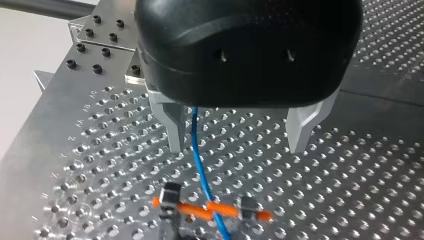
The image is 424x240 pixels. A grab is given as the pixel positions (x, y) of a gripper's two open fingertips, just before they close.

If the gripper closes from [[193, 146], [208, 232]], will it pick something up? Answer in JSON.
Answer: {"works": true}

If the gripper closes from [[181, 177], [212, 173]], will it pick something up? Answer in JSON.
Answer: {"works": true}

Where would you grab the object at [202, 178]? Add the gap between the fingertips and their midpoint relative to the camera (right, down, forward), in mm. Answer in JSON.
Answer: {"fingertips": [[184, 187], [214, 183]], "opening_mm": 27, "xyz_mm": [-14, 51, 274]}

